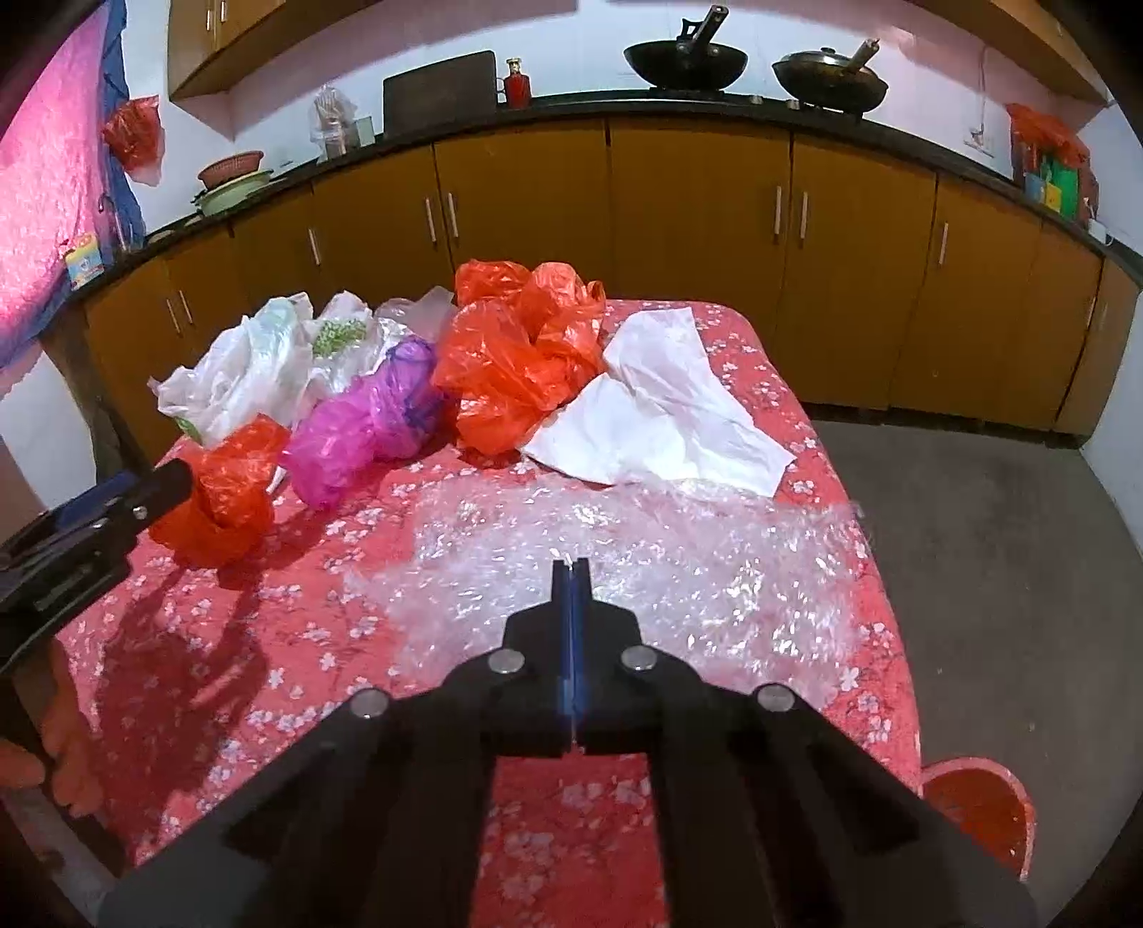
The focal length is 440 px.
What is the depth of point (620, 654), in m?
0.081
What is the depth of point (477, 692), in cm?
6.8
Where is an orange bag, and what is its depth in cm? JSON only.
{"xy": [518, 352], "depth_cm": 22.5}
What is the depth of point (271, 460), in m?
0.173
